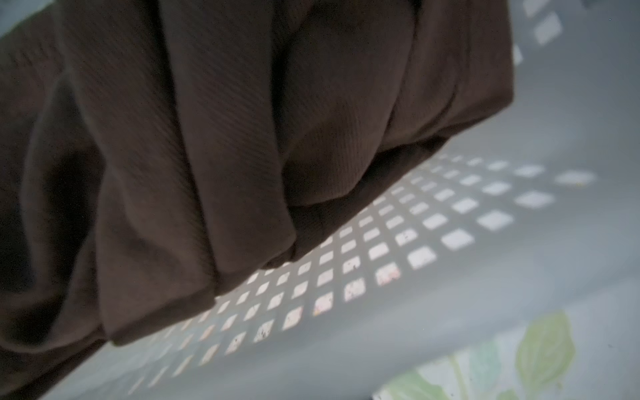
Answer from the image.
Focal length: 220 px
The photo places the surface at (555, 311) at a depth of 0.142 m.
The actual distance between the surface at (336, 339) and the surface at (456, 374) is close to 0.083 m.
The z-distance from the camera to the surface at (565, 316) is 0.141 m.
